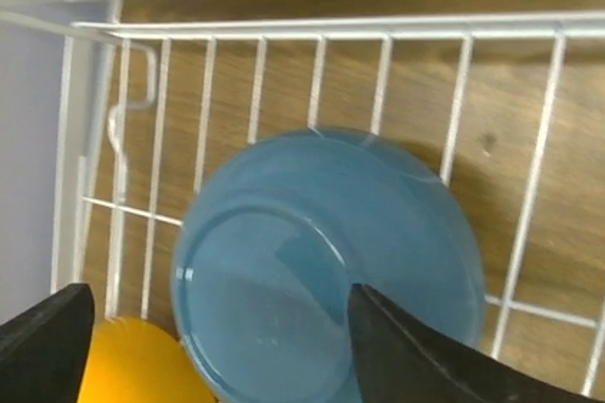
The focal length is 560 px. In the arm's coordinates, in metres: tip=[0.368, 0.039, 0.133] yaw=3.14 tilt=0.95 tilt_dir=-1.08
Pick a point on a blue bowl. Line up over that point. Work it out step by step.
Blue bowl: pixel (314, 212)
Where the gripper would land: (250, 289)
Gap right in the picture ≈ 0.019 m
Gap up in the picture ≈ 0.022 m
Picture right, in the arm's axes = (cos(yaw), sin(yaw)) = (cos(3.14), sin(3.14)) = (-1.000, 0.002)
Picture up, in the arm's axes = (-sin(yaw), cos(yaw)) = (-0.002, -1.000)
Move = gap right × picture right + gap up × picture up = 0.019 × (-1.000, 0.002) + 0.022 × (-0.002, -1.000) = (-0.019, -0.022) m
Target = tip + move = (0.368, 0.039) + (-0.019, -0.022) = (0.349, 0.017) m
Length of the move = √((-0.019)² + (-0.022)²) = 0.029 m
Already lined up (within 0.02 m)? 0.029 ≥ 0.02, so no
